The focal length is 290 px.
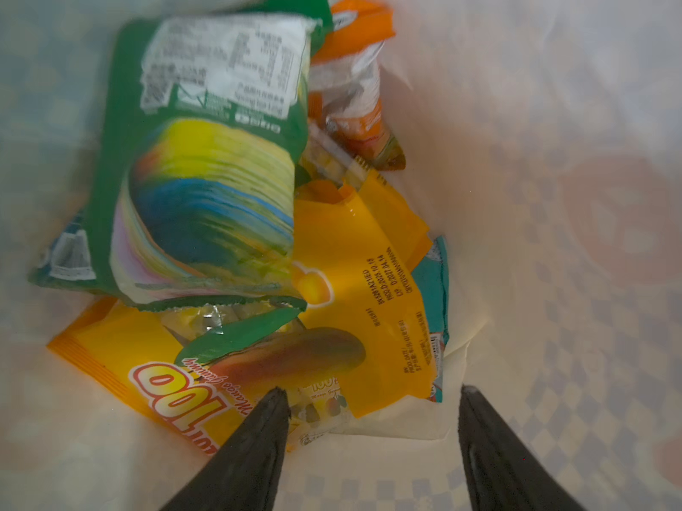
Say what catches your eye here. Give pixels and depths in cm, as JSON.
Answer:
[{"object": "crinkly green packet", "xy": [204, 176], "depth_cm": 10.4}, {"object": "glossy yellow-orange mango packet", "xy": [355, 283], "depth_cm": 15.4}]

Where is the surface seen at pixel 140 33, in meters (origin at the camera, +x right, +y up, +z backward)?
(-0.078, 0.082, -0.118)

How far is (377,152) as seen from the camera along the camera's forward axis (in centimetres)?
21.8

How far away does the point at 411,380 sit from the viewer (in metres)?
0.176

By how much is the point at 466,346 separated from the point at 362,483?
135 millimetres

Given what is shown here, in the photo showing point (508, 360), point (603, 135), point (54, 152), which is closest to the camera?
point (603, 135)

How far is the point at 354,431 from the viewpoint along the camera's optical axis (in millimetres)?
223

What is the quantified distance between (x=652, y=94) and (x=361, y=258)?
4.75 inches

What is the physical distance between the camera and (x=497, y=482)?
0.068 m

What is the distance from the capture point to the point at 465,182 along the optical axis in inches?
7.64

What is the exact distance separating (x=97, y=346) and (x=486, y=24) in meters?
0.224

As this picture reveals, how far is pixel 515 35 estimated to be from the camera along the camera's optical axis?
106 millimetres

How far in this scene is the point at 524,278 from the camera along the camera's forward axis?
181mm

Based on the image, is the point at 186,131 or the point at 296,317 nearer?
the point at 186,131

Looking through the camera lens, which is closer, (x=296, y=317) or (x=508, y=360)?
(x=296, y=317)

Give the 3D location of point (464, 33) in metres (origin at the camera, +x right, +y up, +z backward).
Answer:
(0.058, 0.096, -0.124)

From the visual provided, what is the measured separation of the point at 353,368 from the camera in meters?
0.181

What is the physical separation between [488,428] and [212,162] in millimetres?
116
